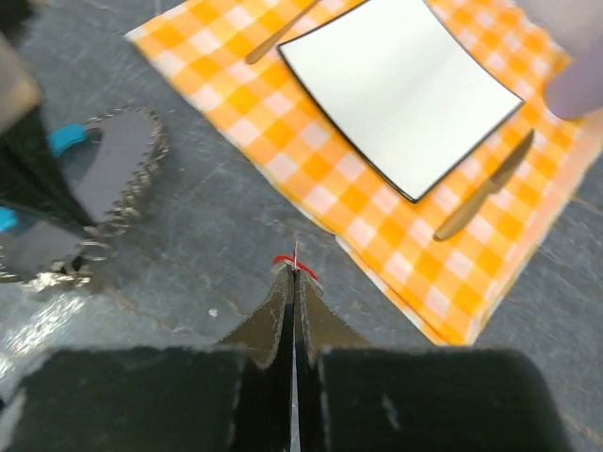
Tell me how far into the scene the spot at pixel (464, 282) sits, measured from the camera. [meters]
Close to 0.371 m.
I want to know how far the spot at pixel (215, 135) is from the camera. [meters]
0.362 m from the camera.
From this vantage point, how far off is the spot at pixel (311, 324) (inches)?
Maybe 3.5 in.
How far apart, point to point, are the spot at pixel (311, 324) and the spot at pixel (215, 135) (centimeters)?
About 30.7 cm, straight-line.
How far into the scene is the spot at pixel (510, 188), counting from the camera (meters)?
That's 0.420 m.
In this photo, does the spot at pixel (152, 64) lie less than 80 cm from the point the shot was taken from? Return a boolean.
true
